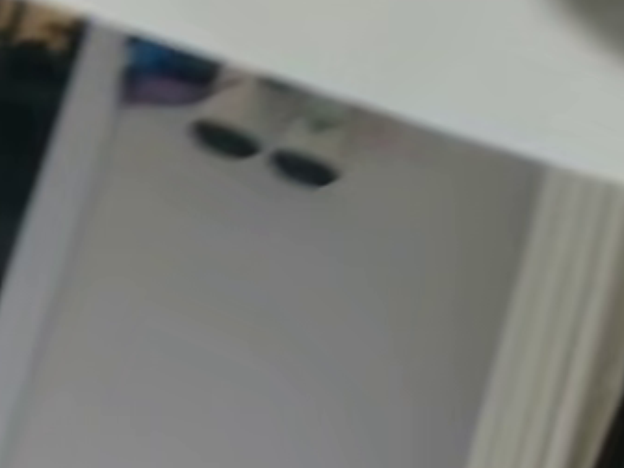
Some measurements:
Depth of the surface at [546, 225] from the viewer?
Around 1.45 metres.

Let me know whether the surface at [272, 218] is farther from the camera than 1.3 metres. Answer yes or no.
Yes.

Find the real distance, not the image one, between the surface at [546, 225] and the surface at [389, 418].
Approximately 0.39 metres.

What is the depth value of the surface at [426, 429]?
Somewhere near 1.64 metres.

